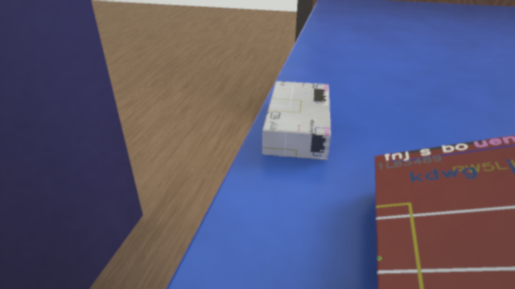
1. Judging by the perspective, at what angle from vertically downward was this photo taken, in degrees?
57 deg
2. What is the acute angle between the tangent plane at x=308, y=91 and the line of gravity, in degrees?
90 deg
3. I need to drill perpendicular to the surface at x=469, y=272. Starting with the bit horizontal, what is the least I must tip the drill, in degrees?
69 deg
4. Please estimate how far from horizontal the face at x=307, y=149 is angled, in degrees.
90 deg
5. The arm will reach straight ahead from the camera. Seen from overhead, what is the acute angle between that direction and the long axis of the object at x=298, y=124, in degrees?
9 deg
